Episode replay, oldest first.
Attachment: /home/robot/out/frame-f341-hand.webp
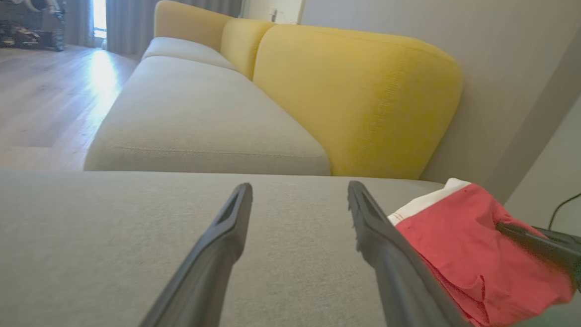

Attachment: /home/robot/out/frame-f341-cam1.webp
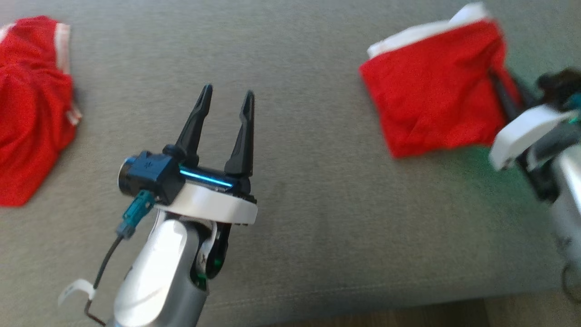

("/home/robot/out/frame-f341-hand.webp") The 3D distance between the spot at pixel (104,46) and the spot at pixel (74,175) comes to 3420 millimeters.
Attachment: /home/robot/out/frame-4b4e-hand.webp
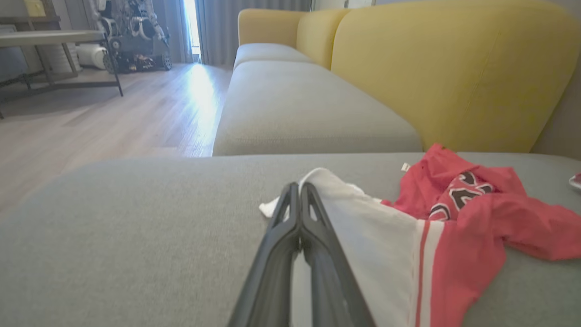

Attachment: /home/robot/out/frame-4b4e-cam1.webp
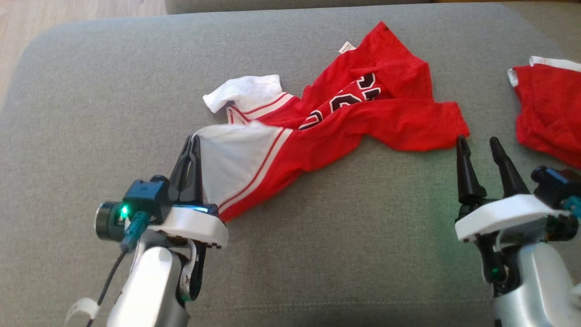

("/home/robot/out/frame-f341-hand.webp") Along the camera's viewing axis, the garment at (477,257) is 243 millimeters out.
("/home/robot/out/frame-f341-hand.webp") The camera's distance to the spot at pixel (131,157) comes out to 463 millimeters.
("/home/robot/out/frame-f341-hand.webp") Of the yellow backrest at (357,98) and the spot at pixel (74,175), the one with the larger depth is the yellow backrest at (357,98).
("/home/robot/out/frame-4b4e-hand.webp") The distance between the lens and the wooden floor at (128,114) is 1589 millimeters.
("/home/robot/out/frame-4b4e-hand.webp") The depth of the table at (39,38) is 1343 millimeters.
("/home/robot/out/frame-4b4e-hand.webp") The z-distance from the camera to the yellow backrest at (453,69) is 594 millimeters.
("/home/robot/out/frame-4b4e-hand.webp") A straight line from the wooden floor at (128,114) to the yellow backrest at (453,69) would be 1765 millimeters long.
